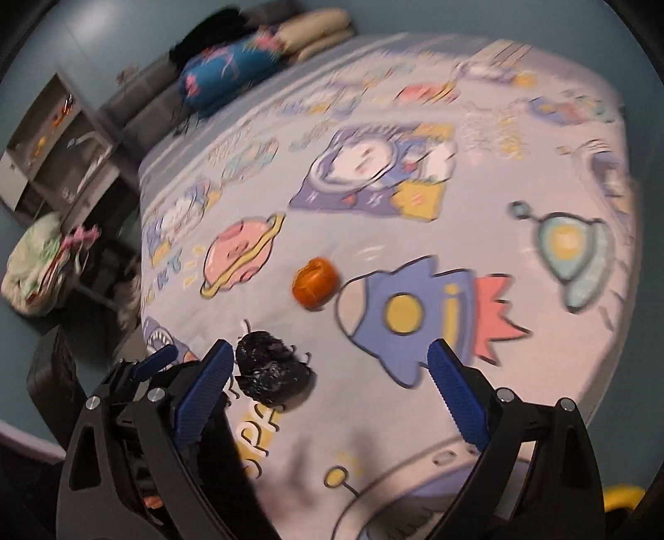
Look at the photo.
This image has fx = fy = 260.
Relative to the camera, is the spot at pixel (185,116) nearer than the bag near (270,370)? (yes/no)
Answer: No.
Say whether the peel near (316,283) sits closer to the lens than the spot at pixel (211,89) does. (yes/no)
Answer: Yes.
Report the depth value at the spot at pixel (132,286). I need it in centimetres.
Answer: Roughly 127.9 centimetres.
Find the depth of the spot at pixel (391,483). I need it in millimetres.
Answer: Roughly 168 millimetres from the viewpoint.
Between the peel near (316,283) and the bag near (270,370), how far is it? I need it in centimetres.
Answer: ~10.9 centimetres
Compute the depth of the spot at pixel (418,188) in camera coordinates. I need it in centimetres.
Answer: It's roughly 33.9 centimetres from the lens.
